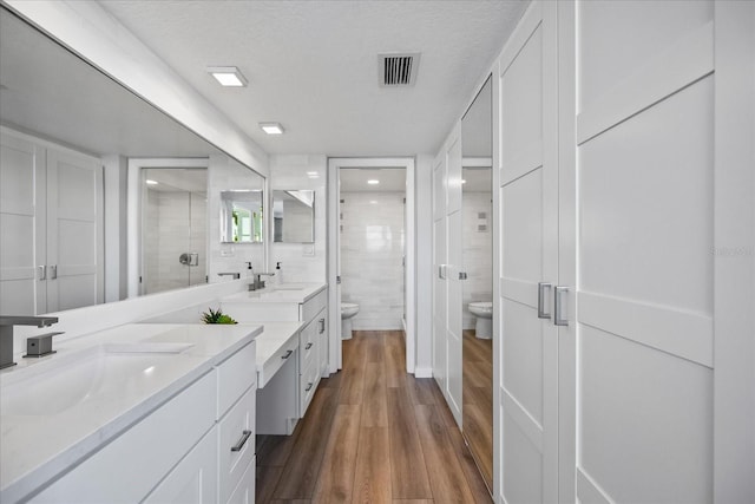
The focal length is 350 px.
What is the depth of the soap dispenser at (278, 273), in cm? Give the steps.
Edge pixels: (278, 261), (277, 285)
True span ~ 24.2 cm
Span in the image = sqrt((278 - 277)**2 + (285 - 261)**2) = 24 px
Distance from the camera = focal length * true span / span in the image = 350 * 24.2 / 24 = 352.9 cm
